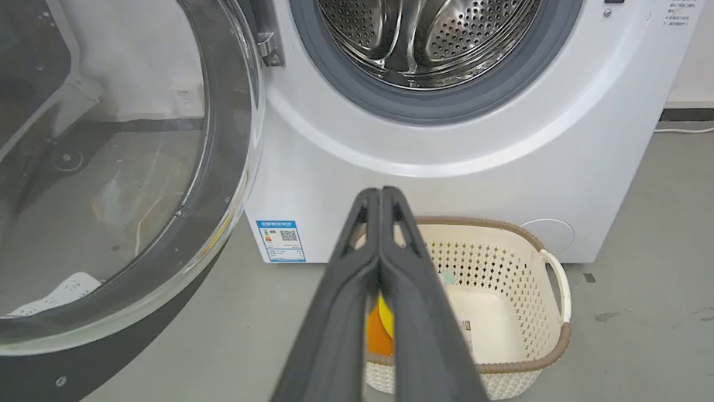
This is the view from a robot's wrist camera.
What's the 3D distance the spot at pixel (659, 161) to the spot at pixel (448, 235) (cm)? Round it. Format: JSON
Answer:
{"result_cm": 69}
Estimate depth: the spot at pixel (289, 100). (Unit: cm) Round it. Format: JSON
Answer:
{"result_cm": 52}
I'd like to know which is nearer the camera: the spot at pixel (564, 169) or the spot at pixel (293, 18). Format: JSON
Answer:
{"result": "spot at pixel (293, 18)"}
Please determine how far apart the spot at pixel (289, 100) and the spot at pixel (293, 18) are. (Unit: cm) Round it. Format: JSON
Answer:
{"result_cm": 11}
